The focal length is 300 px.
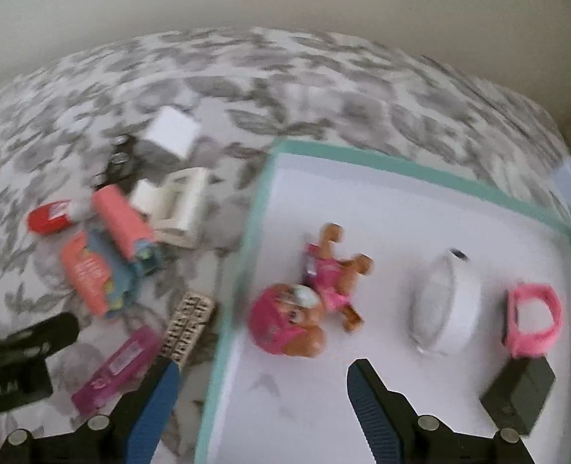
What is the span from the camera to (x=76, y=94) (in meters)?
0.32

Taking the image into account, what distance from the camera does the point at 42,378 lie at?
0.267ft

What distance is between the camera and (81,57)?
0.40 metres

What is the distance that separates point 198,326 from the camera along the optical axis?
0.533 feet

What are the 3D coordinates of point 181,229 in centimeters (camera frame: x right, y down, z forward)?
(-6.3, -0.3, 17.7)

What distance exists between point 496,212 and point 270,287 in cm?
20.2

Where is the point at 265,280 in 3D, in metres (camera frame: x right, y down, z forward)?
(-0.012, 0.031, 0.189)

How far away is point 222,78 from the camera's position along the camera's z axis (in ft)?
0.92

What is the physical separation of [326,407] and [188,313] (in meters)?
0.10

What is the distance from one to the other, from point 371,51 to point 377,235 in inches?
11.29

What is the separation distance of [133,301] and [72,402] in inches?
3.55

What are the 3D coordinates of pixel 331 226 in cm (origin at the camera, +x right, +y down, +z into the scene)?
(2.8, -0.4, 18.5)

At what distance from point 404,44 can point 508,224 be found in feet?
1.06

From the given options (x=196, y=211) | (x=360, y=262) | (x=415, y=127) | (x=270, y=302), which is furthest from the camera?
(x=415, y=127)

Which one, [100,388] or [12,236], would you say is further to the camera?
[12,236]

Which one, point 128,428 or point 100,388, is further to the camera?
point 100,388

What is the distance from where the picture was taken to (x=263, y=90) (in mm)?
275

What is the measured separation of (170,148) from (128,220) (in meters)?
0.07

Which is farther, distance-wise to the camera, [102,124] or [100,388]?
[102,124]

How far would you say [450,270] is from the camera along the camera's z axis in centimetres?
14.9

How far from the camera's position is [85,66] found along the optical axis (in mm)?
371

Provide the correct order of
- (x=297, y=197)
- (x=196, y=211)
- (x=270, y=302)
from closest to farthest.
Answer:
(x=270, y=302), (x=196, y=211), (x=297, y=197)

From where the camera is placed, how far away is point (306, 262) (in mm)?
164
